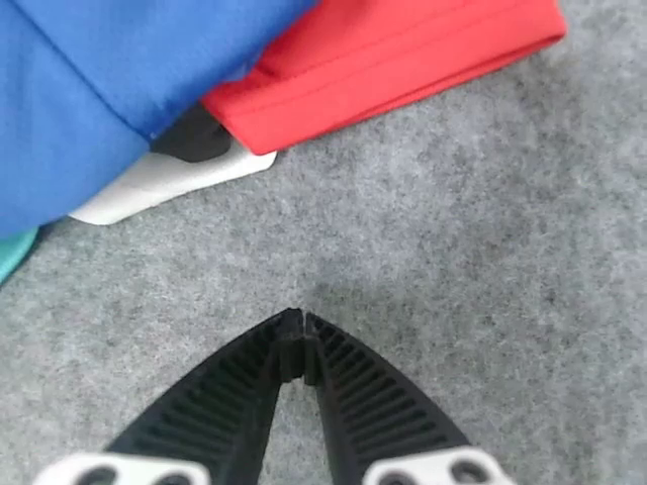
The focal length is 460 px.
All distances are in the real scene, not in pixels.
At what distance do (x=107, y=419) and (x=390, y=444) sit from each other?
0.326 ft

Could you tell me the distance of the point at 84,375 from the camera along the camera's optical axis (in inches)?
5.71

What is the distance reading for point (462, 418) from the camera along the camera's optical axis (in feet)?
0.458

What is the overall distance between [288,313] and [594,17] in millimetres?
134

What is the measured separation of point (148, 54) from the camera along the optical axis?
0.366 feet

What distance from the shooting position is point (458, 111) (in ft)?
0.483

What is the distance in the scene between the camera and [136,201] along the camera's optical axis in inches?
5.73

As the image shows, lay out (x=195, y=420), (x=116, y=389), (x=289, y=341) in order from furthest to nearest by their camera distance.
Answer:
(x=116, y=389) → (x=289, y=341) → (x=195, y=420)

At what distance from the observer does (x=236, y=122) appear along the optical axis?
138 millimetres

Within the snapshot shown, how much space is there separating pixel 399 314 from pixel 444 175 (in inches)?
1.83

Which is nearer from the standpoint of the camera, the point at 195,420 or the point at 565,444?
the point at 195,420

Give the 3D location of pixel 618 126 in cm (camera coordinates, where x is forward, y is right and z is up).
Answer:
(14.4, 9.3, 3.5)

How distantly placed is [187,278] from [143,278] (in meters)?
0.014

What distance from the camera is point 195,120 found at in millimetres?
133

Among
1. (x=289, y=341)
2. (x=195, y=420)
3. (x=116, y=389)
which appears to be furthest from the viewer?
(x=116, y=389)

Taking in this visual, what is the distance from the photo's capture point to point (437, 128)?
0.147 meters

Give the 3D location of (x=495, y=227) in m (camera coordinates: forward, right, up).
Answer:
(0.144, 0.055, 0.003)

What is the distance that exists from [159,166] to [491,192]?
105 mm

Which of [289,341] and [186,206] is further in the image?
[186,206]

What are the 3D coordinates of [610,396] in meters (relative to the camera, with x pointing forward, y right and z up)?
(0.138, 0.087, -0.048)

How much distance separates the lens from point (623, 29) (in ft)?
0.476

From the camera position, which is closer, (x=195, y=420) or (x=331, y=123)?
(x=195, y=420)

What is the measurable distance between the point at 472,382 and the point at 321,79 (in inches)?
4.05
